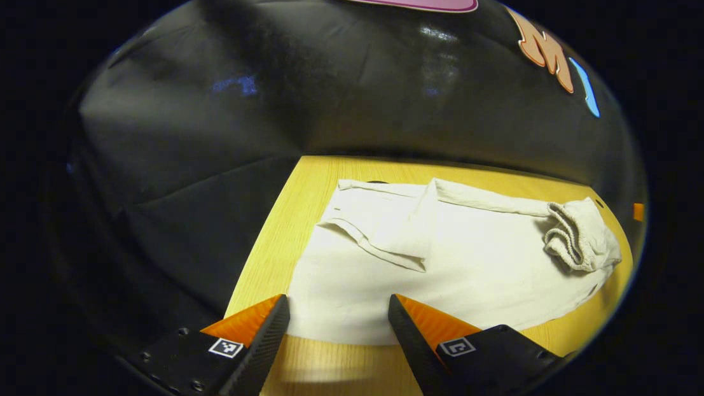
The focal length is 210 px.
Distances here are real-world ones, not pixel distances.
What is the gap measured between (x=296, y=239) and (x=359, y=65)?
125 mm

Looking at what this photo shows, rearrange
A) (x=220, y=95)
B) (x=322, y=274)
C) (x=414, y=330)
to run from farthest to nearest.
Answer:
(x=220, y=95)
(x=322, y=274)
(x=414, y=330)

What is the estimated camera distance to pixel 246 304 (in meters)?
0.06

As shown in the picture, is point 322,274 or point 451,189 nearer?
point 322,274

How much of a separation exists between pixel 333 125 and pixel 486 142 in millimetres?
127

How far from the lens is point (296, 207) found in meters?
0.11

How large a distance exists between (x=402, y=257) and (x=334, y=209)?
1.78 inches

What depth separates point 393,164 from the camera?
15.4 centimetres

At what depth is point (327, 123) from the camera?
140 mm

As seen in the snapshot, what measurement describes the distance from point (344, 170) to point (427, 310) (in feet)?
0.38

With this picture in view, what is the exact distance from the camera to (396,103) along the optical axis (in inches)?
4.95

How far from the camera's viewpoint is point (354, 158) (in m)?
0.16

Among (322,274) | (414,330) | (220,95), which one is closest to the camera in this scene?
(414,330)

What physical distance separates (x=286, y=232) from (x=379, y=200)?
0.05m

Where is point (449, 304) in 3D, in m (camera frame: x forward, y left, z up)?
(0.067, -0.041, -0.049)

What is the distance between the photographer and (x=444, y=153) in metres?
0.15

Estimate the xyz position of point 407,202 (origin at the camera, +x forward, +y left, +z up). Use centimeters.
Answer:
(11.1, -3.1, -0.3)

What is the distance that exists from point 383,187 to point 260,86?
11.6 cm

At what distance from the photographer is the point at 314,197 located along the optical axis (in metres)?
0.12

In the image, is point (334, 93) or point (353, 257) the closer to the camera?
point (353, 257)

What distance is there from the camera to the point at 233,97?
111mm

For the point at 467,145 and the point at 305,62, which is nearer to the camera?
the point at 305,62

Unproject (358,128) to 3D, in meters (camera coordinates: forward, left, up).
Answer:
(0.143, -0.006, 0.058)
